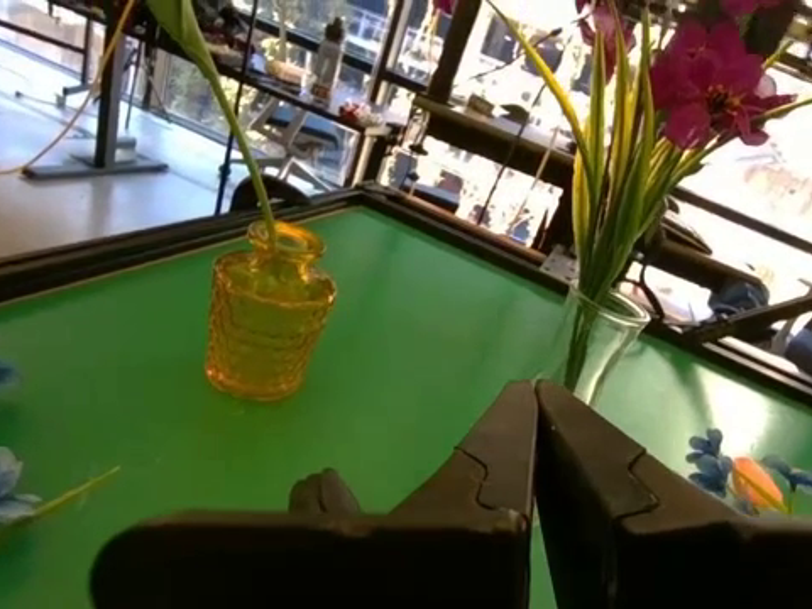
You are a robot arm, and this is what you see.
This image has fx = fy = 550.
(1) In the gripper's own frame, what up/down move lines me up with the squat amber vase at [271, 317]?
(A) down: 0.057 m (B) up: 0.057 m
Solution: A
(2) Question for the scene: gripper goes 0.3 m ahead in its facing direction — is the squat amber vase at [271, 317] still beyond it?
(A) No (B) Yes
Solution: A
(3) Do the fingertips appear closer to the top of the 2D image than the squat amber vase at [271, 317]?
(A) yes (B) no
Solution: B
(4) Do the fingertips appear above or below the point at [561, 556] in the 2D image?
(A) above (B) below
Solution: A
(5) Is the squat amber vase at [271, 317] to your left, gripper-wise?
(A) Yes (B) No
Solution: A
